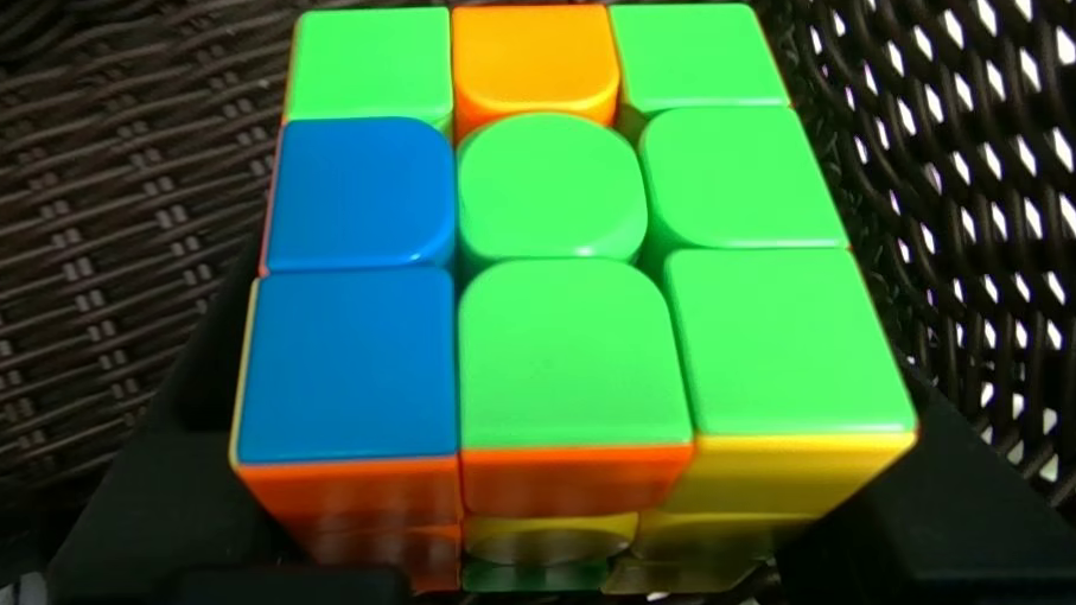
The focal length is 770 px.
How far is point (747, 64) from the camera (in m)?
0.09
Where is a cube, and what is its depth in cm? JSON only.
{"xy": [552, 183], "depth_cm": 7.7}
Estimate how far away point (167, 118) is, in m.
0.15
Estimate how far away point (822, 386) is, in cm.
6.4
